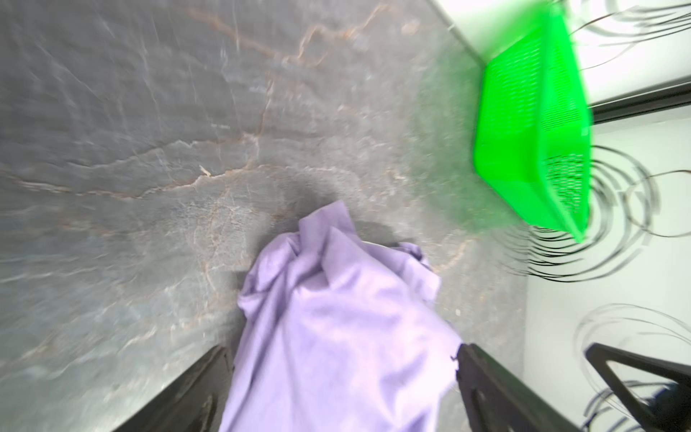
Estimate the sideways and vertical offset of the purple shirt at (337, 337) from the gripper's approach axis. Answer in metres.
left: 0.005, then down: 0.065
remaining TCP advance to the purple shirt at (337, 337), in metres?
0.060
